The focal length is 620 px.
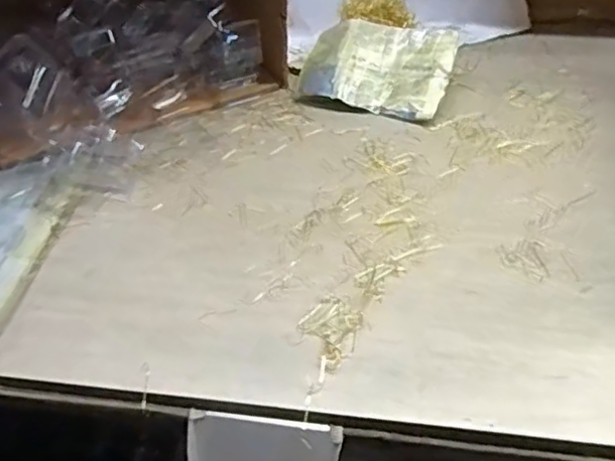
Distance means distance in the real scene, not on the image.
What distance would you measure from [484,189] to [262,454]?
0.365m

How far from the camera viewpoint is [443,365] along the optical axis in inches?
20.35

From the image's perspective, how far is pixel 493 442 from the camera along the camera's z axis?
0.484m

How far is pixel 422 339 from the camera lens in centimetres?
53.3

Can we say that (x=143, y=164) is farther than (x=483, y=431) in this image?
Yes

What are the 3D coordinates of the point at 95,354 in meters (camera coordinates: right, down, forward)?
(-0.178, 0.102, 0.522)

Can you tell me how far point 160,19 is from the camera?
75.3 cm

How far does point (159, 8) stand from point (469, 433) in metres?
0.585

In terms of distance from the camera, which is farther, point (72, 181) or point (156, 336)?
point (72, 181)

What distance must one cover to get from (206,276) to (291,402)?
0.492ft

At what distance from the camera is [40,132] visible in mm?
656

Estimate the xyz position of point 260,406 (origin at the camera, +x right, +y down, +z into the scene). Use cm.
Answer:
(-3.8, 13.3, 49.5)

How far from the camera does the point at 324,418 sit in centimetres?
49.0

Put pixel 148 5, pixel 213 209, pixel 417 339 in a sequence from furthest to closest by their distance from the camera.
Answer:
1. pixel 148 5
2. pixel 213 209
3. pixel 417 339

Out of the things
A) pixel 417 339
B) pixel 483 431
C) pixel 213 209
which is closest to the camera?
pixel 483 431

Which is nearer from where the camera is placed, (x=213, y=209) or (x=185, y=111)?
(x=213, y=209)

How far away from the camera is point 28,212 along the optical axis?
646 mm

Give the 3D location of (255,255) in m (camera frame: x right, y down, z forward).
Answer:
(-0.052, 0.022, 0.602)

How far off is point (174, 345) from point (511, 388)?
268 mm

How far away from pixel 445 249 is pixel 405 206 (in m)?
0.067

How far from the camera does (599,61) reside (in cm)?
86.7

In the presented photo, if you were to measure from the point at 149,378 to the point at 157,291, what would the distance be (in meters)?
0.091

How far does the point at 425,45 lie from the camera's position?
2.626ft
